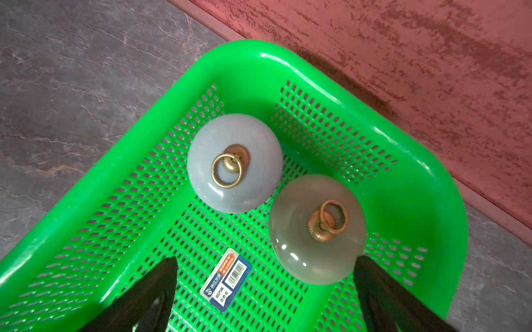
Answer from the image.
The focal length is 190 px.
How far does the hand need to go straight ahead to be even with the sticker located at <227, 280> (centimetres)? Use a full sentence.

The remaining forward travel before the fingers are even with the sticker located at <227, 280> is 7.2 centimetres.

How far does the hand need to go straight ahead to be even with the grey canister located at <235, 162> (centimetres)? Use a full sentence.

The remaining forward travel before the fingers are even with the grey canister located at <235, 162> is 6.6 centimetres.

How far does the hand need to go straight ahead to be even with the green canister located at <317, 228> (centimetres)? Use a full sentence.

The remaining forward travel before the fingers are even with the green canister located at <317, 228> is 4.3 centimetres.

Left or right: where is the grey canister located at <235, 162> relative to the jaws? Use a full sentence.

Horizontally, the grey canister located at <235, 162> is offset from the gripper to the left.

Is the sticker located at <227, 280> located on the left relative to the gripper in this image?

yep

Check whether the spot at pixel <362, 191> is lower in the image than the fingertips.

Nope.

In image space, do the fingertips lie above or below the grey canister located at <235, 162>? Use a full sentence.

In the camera image, the fingertips are below the grey canister located at <235, 162>.

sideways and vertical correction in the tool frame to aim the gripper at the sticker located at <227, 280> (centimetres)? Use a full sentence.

In the gripper's frame, pointing the fingers straight at the sticker located at <227, 280> calls for a shift of 4.1 centimetres to the left and 11.8 centimetres down.

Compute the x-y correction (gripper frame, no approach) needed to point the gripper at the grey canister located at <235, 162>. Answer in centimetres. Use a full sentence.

The in-plane displacement from the gripper axis to the grey canister located at <235, 162> amounts to 2.2 centimetres to the left and 2.4 centimetres up.

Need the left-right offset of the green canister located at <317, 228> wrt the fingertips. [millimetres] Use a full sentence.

The lateral shift required before the jaws line up with the green canister located at <317, 228> is 40 millimetres to the right.

